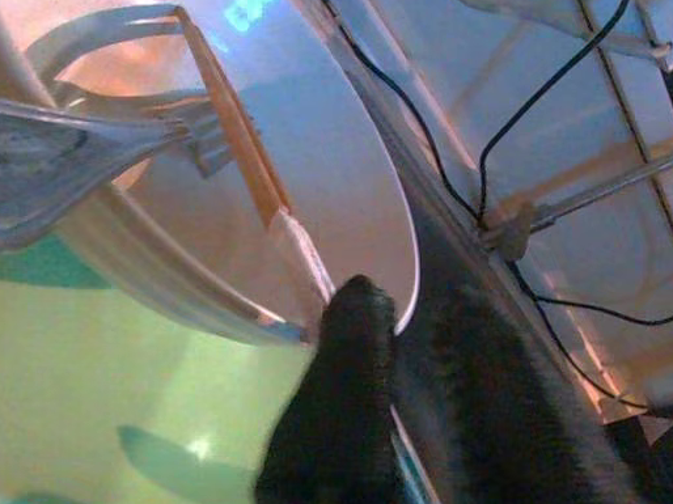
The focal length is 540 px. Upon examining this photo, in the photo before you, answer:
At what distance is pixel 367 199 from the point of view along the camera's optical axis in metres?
0.222

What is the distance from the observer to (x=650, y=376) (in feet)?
2.241

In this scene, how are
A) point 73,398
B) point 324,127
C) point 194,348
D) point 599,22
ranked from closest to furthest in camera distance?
point 73,398, point 194,348, point 324,127, point 599,22

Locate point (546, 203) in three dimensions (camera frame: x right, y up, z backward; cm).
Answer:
(24.3, 5.6, -60.3)

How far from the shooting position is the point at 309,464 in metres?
0.060

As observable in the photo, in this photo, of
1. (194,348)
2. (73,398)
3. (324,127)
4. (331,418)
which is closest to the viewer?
(331,418)

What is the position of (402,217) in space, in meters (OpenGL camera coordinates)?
(0.027, 0.014, -0.216)

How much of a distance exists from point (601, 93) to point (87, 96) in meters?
0.500

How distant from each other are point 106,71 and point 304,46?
84mm

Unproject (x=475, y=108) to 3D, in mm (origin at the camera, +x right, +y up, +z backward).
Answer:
(145, 150, -551)

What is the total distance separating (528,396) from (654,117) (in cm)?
55.3

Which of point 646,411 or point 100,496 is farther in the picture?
point 646,411

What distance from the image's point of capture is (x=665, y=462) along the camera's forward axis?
599 millimetres

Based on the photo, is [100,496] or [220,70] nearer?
[100,496]

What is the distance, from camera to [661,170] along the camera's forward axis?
0.519m

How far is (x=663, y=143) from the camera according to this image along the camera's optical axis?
0.524m

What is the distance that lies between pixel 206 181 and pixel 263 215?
73 millimetres

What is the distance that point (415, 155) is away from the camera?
55.0cm

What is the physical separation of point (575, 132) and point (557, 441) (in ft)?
1.834

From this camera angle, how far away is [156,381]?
0.157 metres

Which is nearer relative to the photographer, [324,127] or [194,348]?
[194,348]

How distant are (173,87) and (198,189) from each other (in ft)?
0.127

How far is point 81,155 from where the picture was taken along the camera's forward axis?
0.095 metres
